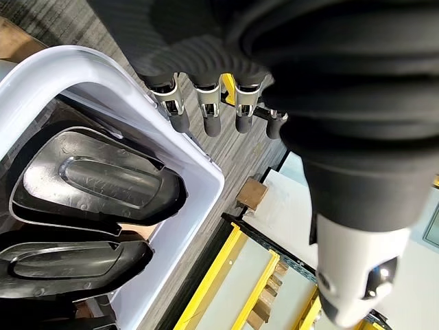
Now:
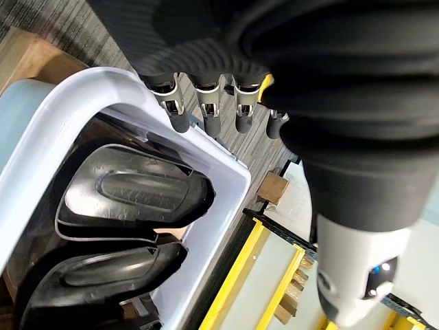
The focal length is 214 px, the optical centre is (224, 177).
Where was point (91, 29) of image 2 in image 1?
[71, 18]
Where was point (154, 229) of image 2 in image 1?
[119, 223]
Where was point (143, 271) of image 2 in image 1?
[103, 269]
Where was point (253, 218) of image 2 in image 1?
[231, 222]
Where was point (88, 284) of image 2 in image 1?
[40, 278]
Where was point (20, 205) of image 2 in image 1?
out of view
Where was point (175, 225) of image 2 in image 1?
[142, 222]
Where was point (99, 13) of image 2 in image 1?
on the gripper
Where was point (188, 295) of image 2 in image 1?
[153, 296]
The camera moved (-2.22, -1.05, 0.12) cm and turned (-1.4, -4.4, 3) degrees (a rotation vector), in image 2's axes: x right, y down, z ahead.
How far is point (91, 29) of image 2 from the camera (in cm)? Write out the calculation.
Same point in image 1: (71, 18)
Lens distortion: small
Corrected for the turn = (71, 18) rotated by (1.4, 4.4, -3) degrees = (84, 26)
Disparity in x = 84 − 91 = -7 px, too small to triangulate
Depth by eye ≈ 52.3 cm
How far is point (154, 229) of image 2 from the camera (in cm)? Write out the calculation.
Same point in image 1: (119, 223)
Lens distortion: small
Corrected for the turn = (119, 223) rotated by (1.4, 4.4, -3) degrees = (141, 221)
Disparity in x = 141 − 154 = -13 px
Pixels from centre = 141 − 224 = -83 px
Depth = (focal length × move right − pixels from centre × move ahead) ÷ disparity = (214 × (-2.22) − (-83) × 0.12) ÷ (-13) = (-475.08 − (-9.96)) ÷ (-13) = -465.12 ÷ (-13) = 35.8 cm
